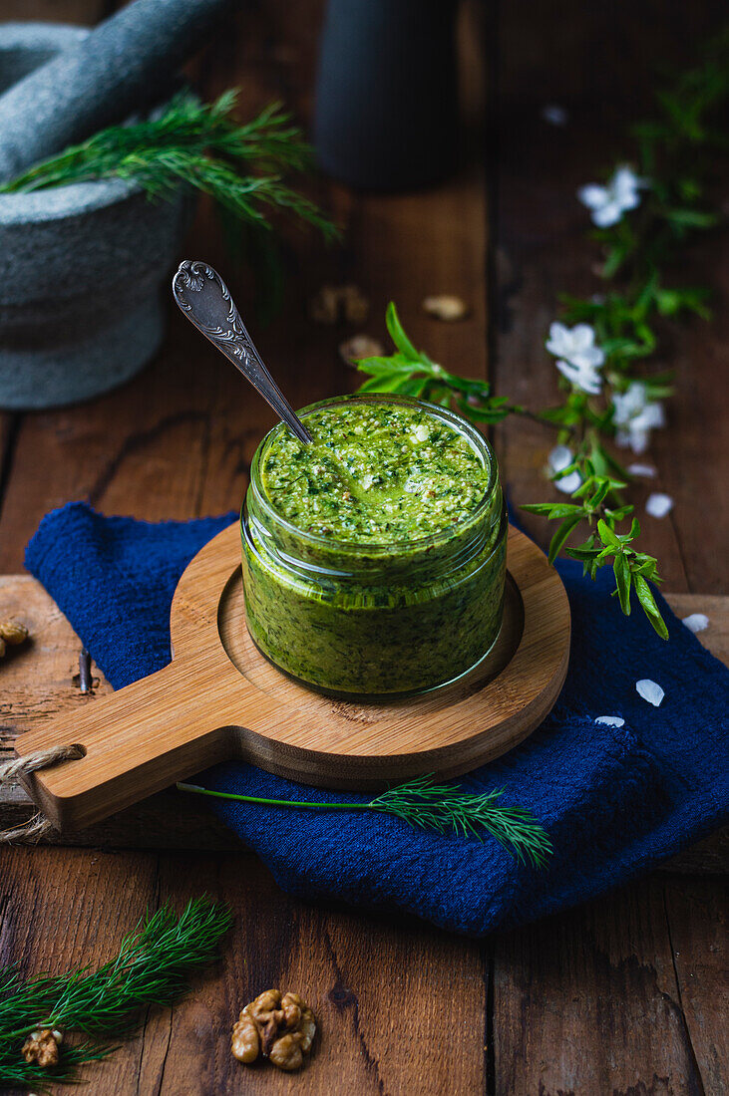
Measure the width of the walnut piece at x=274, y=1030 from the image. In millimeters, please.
25
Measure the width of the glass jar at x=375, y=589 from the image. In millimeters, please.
80
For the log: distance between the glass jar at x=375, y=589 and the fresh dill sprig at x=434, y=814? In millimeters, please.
73
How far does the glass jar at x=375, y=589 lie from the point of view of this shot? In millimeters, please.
512
